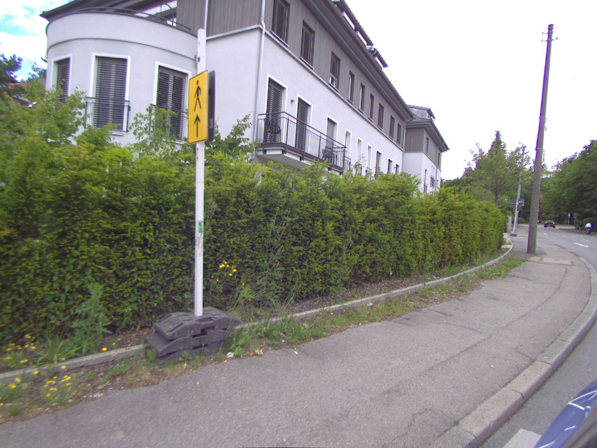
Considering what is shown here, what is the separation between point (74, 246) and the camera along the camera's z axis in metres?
3.57

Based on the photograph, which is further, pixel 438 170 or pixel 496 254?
pixel 438 170

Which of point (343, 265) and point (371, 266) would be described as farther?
point (371, 266)

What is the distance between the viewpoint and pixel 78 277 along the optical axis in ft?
11.7

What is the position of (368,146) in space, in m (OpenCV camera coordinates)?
(4.11, -4.40, 22.13)

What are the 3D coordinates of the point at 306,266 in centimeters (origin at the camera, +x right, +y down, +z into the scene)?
(11, 61, 548)

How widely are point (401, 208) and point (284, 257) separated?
3.08m

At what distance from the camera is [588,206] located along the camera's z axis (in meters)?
69.8

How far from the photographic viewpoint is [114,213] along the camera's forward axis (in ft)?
12.4

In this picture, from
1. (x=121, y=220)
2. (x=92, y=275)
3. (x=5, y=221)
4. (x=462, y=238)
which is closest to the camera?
(x=5, y=221)

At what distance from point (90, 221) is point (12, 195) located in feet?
2.22

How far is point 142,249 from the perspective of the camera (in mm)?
3952

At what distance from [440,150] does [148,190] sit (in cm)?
4360

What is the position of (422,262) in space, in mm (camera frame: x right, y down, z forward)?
(2662, 794, 8108)

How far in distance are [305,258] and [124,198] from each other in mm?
2712

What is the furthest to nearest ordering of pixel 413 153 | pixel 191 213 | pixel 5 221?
pixel 413 153 → pixel 191 213 → pixel 5 221

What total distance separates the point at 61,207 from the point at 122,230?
59cm

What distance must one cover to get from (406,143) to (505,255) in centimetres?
2375

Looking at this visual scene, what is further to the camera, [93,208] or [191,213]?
[191,213]

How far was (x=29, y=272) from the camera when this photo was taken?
10.5ft

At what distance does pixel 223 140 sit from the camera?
10036mm

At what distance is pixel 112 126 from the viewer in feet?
30.4

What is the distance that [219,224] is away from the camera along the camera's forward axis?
4.59 meters
